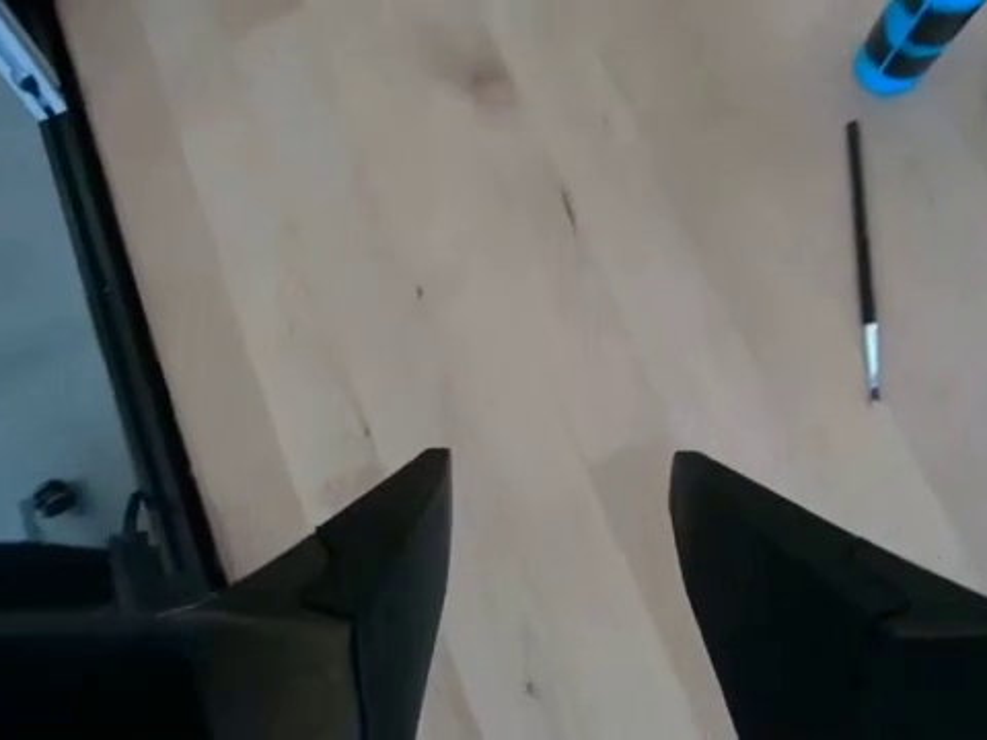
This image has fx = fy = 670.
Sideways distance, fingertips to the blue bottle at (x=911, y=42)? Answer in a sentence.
That's 171 millimetres right.
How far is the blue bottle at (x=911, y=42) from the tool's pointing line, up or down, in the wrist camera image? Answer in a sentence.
I'd say 87 millimetres up.
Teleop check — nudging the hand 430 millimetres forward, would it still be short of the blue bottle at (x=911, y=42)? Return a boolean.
false
